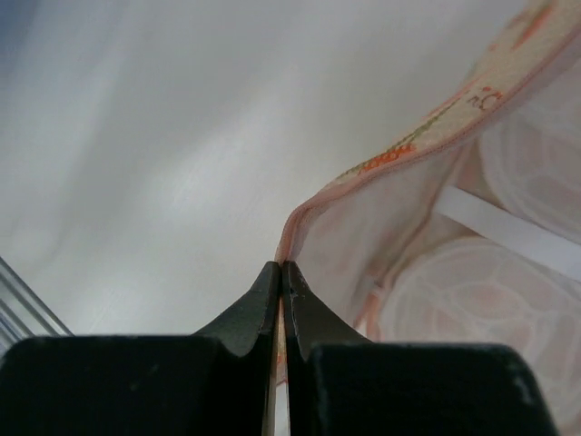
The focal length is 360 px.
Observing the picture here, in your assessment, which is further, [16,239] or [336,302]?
[16,239]

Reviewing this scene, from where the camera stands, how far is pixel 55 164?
40.2cm

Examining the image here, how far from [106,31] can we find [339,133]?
0.268 metres

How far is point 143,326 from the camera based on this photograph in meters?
0.386

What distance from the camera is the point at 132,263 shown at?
381 mm

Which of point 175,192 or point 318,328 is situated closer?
point 318,328

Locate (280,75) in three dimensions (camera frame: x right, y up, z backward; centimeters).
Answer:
(-0.9, 12.5, -30.6)

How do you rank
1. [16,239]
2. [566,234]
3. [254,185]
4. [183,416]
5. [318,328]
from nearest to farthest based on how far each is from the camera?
[183,416] < [318,328] < [566,234] < [254,185] < [16,239]

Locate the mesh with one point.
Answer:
(363, 246)

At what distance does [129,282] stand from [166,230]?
0.258ft

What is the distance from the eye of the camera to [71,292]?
0.416 metres

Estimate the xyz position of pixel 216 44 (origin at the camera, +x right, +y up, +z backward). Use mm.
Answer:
(-68, 161, -324)

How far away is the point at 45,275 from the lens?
16.76 inches

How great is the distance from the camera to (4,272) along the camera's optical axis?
448mm

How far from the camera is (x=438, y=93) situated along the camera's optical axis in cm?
26.8

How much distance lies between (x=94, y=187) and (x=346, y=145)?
27.8cm

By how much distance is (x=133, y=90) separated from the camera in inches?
14.07

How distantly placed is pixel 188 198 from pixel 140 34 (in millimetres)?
170
